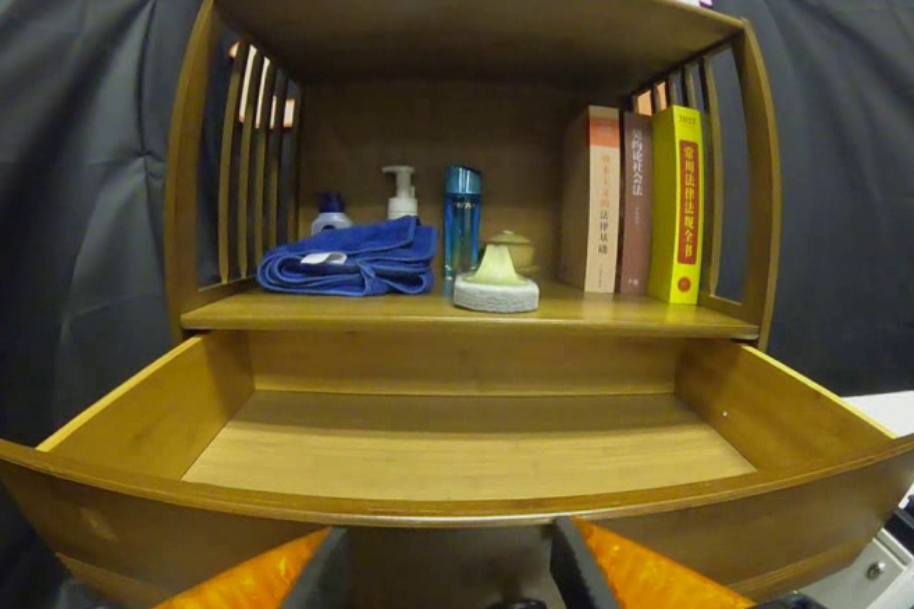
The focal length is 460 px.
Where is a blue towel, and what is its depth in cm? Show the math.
Location: (390, 248)
Opposite edges: (261, 260), (432, 255)
Size in the image = sqrt((432 - 261)^2 + (260 - 255)^2) = 171 px
Real size ≈ 18.9 cm
Depth = focal length * real size / size in the image = 460 * 18.9 / 171 = 50.8 cm
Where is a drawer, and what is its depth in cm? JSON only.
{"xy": [433, 440], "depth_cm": 40.6}
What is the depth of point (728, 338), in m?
0.396
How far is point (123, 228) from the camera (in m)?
0.805
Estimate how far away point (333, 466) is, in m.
0.358
